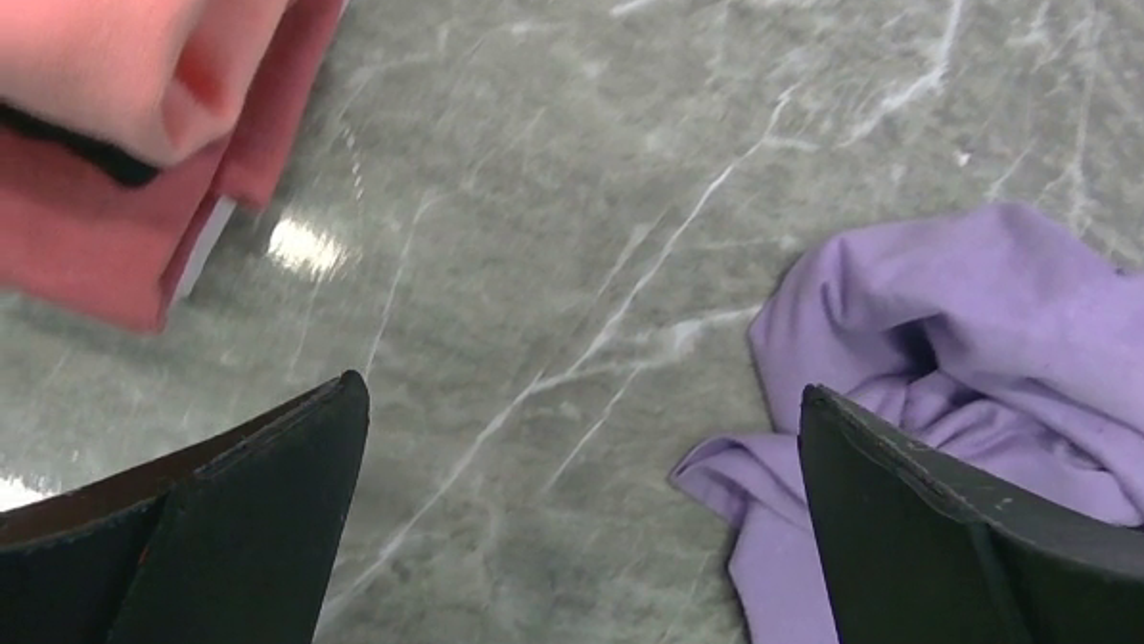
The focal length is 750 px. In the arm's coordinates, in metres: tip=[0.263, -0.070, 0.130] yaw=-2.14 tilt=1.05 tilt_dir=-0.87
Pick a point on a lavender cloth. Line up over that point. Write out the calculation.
Lavender cloth: at (1054, 367)
Where the gripper would land: (433, 390)
Error right in the picture ~ 0.196 m
Error up in the picture ~ 0.009 m
Picture right, in the arm's axes = (cos(yaw), sin(yaw)) = (cos(-2.14), sin(-2.14)) = (-0.539, -0.842)
Picture up, in the arm's axes = (-sin(yaw), cos(yaw)) = (0.842, -0.539)
Move = error right * picture right + error up * picture up = 0.196 * (-0.539, -0.842) + 0.009 * (0.842, -0.539) = (-0.098, -0.170) m
New position = tip + move = (0.263, -0.070) + (-0.098, -0.170) = (0.165, -0.240) m
Distance to move = sqrt((-0.098)**2 + (-0.170)**2) = 0.196 m
Lined up already (within 0.02 m)? 0.196 >= 0.02, so no
